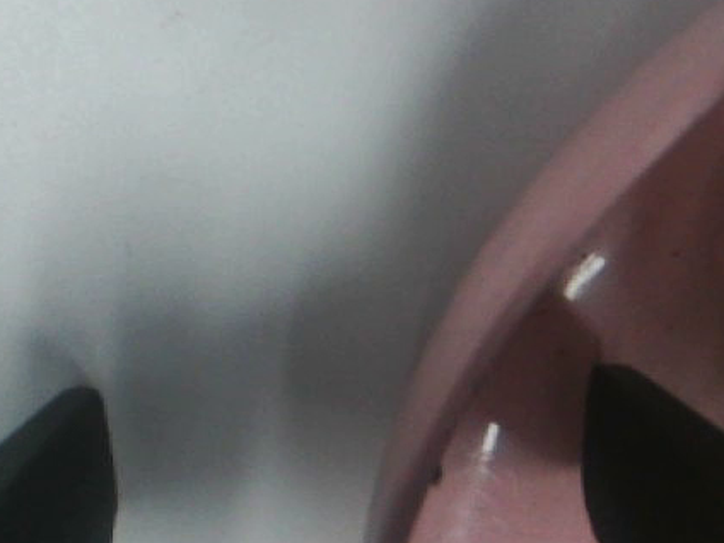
### Camera-to-spot at pixel (99,236) range? Measure in centimetres. Number only.
10.4

### Depth to the round glossy pink plate near (461,340), please. Measure in centimetres. Number only.
11.3

### From the camera's point of view, is the spot at pixel (379,535) or the spot at pixel (180,77) farther away?
spot at pixel (379,535)

### What's the depth to the spot at pixel (489,72)? Measure in centimetres. Number only.
10.4

### The round glossy pink plate near (461,340) is how far from the spot at pixel (180,77)? Measure in centimetres. Number only.
4.9

### Estimate the camera's range to the spot at pixel (286,260). Measure in centimetres. Number only.
10.9

### how far away is the spot at pixel (427,304) from the camera in this shot
Measure in centimetres. Number only.
11.5

